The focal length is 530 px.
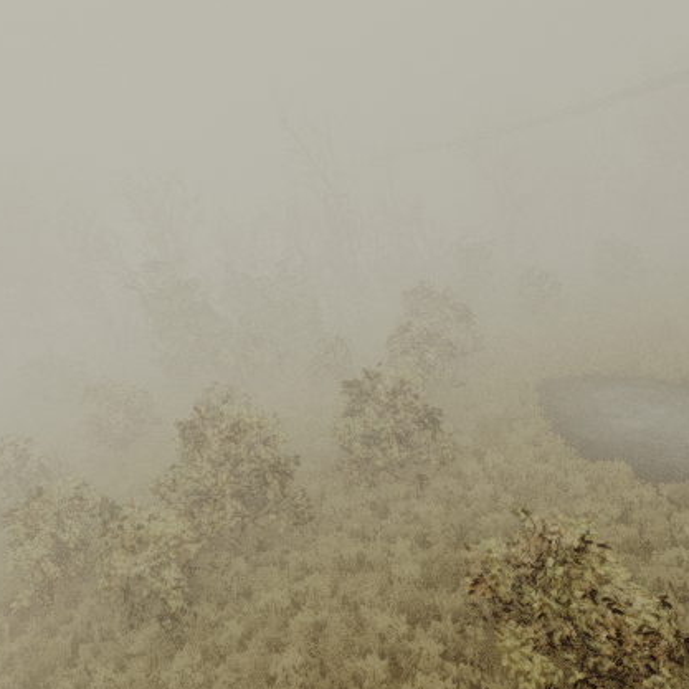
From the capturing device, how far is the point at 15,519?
10354 millimetres

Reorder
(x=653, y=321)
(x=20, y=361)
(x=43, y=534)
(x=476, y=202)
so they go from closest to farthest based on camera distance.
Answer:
(x=43, y=534) → (x=653, y=321) → (x=20, y=361) → (x=476, y=202)

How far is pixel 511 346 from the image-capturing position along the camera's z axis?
22.7 meters

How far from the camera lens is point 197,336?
75.1 ft

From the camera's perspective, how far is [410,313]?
2232 centimetres

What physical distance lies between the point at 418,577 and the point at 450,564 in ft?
1.90

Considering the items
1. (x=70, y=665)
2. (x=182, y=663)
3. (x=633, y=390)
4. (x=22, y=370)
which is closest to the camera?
(x=182, y=663)

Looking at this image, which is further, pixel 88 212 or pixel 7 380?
pixel 88 212

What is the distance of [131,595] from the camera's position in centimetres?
987

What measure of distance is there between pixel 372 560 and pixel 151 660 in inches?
155

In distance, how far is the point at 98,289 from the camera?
28239mm

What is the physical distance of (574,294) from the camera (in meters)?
31.5

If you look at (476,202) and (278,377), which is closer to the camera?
(278,377)

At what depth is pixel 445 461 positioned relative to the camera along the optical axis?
12980 millimetres

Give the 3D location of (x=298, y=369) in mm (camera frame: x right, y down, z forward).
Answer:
(-2165, 1096, 25197)

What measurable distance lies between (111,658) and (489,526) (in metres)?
6.79

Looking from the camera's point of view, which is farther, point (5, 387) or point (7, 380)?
point (7, 380)

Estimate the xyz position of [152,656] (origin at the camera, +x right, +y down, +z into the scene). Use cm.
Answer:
(-298, 483, 859)

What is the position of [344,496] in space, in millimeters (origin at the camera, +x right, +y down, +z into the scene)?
(14, 3427, 12314)

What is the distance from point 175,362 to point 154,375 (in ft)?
21.6
